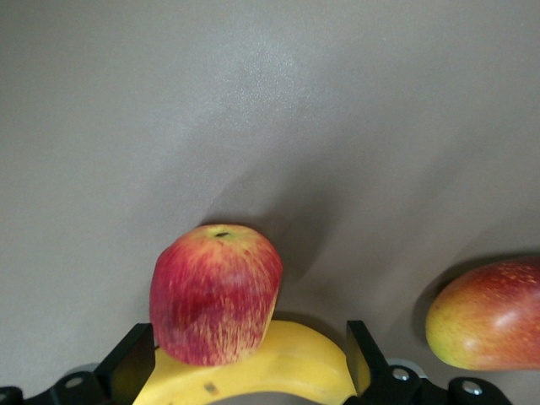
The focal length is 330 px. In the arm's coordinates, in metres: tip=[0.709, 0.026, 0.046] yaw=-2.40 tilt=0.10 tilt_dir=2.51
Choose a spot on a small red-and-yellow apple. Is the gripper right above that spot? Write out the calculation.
Small red-and-yellow apple: at (216, 278)
Spot straight below the gripper: (252, 329)
Error right in the picture ≈ -0.017 m
Error up in the picture ≈ 0.029 m
Picture right, in the arm's axes = (cos(yaw), sin(yaw)) = (cos(-2.40), sin(-2.40)) = (-0.737, -0.675)
Picture up, in the arm's axes = (-sin(yaw), cos(yaw)) = (0.675, -0.737)
Move = error right · picture right + error up · picture up = -0.017 · (-0.737, -0.675) + 0.029 · (0.675, -0.737) = (0.032, -0.010) m
New position = tip + move = (0.709, 0.026) + (0.032, -0.010) = (0.741, 0.016) m
Distance to move = √(0.032² + (-0.010)²) = 0.034 m
Lined up (within 0.02 m)? 0.034 ≥ 0.02, so no
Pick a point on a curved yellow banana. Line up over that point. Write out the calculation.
Curved yellow banana: at (297, 362)
Spot straight below the gripper: (252, 329)
Error right in the picture ≈ 0.024 m
Error up in the picture ≈ -0.036 m
Picture right, in the arm's axes = (cos(yaw), sin(yaw)) = (cos(-2.40), sin(-2.40)) = (-0.737, -0.675)
Picture up, in the arm's axes = (-sin(yaw), cos(yaw)) = (0.675, -0.737)
Move = error right · picture right + error up · picture up = 0.024 · (-0.737, -0.675) + (-0.036) · (0.675, -0.737) = (-0.042, 0.010) m
New position = tip + move = (0.709, 0.026) + (-0.042, 0.010) = (0.667, 0.036) m
Distance to move = √((-0.042)² + 0.010²) = 0.043 m
Already lined up (within 0.02 m)? 0.043 ≥ 0.02, so no
